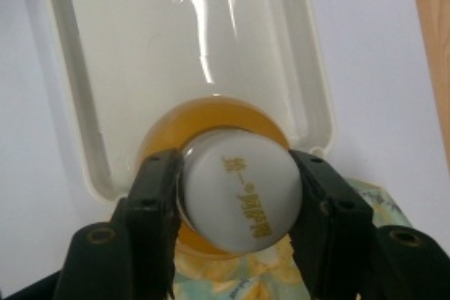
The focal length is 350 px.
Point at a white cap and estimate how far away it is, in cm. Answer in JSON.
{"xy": [241, 192], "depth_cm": 9.0}
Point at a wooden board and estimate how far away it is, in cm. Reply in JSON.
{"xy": [449, 78], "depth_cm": 39.1}
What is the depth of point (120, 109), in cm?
29.0
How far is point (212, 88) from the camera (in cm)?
30.6
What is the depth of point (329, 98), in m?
0.292
